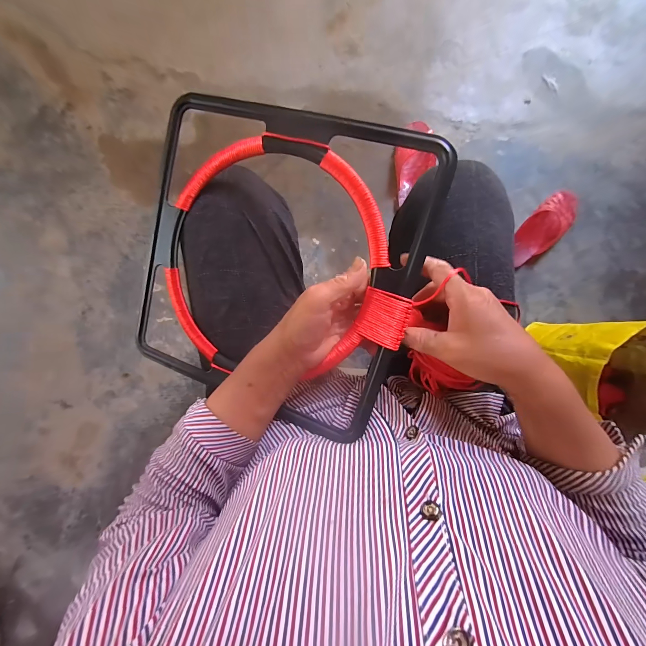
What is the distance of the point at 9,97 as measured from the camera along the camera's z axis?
776 mm

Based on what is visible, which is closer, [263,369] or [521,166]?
[263,369]

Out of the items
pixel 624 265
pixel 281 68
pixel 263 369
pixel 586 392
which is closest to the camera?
pixel 263 369

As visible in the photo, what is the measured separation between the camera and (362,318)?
0.996ft

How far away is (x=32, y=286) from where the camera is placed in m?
0.762

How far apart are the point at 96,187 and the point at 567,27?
1269 millimetres

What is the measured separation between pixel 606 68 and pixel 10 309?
1.653 metres

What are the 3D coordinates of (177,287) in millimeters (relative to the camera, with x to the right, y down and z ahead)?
(-184, -45, 365)

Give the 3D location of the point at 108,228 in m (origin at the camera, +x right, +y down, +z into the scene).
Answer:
(-0.565, -0.249, 0.763)

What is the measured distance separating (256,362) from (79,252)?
2.601 feet

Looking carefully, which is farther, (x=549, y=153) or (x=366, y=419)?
(x=549, y=153)

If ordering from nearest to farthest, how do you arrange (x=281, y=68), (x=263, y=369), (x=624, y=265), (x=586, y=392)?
(x=263, y=369), (x=586, y=392), (x=624, y=265), (x=281, y=68)

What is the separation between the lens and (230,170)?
13.97 inches

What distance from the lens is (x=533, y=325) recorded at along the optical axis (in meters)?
0.688

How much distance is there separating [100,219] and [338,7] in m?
0.837

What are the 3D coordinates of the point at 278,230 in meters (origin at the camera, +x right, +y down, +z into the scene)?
(-0.058, -0.120, 0.377)

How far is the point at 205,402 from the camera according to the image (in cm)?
29.7

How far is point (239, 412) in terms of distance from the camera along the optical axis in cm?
29.0

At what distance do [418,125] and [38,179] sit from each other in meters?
0.975

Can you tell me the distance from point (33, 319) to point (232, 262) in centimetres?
81.8

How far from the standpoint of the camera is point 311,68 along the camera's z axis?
76.3 centimetres

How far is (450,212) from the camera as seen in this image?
34.9cm

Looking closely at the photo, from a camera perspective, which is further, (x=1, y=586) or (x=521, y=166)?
(x=1, y=586)
